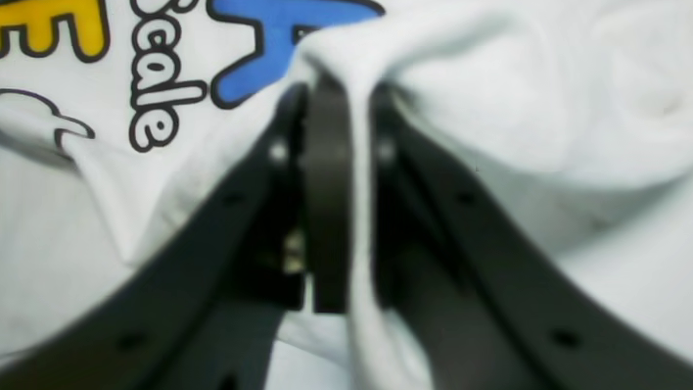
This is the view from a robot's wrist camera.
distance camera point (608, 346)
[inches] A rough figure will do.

2 in.

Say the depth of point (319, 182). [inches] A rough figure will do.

4 in.

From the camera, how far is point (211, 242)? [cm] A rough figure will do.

8 cm.

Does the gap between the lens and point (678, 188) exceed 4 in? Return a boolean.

True

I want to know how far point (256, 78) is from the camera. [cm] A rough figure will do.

22 cm.

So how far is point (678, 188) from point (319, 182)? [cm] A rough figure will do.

15 cm.

